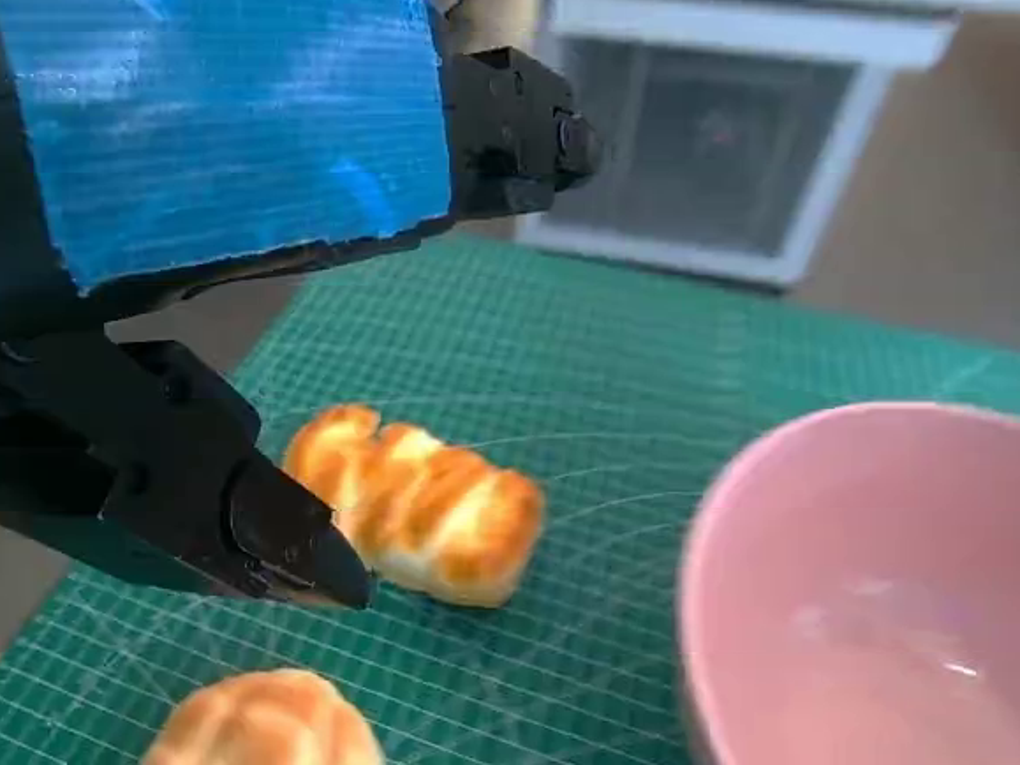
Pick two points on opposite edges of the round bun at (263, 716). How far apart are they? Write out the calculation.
Physical span ≈ 6.2 cm
Opposite edges: (168, 716), (363, 716)
Span in pixels = 363 − 168 = 195 px
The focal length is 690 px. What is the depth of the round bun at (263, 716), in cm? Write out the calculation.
Depth = focal length × physical span / span in pixels = 690 × 6.2 / 195 = 21.9 cm
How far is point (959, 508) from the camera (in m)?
0.253
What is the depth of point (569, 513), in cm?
32.0
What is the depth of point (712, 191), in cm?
129.0
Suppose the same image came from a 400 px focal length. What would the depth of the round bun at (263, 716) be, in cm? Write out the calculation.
Depth = focal length × physical span / span in pixels = 400 × 6.2 / 195 = 12.7 cm
